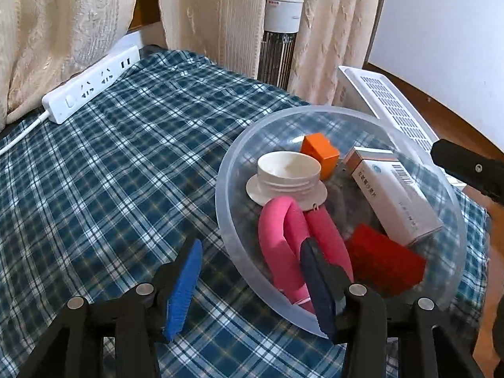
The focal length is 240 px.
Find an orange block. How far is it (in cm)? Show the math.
Position in the image: (315, 145)
Edge pixels: (307, 135), (333, 170)
Size in the image = sqrt((333 - 307)^2 + (170 - 135)^2) = 44 px
Physical size: about 3.9 cm
Distance = focal length * physical size / size in the image = 240 * 3.9 / 44 = 21.3 cm
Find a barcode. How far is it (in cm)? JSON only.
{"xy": [398, 168], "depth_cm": 20.9}
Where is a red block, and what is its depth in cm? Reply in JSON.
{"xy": [383, 263], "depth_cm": 14.0}
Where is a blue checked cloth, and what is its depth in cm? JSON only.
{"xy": [98, 198], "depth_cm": 19.3}
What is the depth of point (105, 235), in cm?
17.1
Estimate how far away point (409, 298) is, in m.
0.15
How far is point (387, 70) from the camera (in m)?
1.95
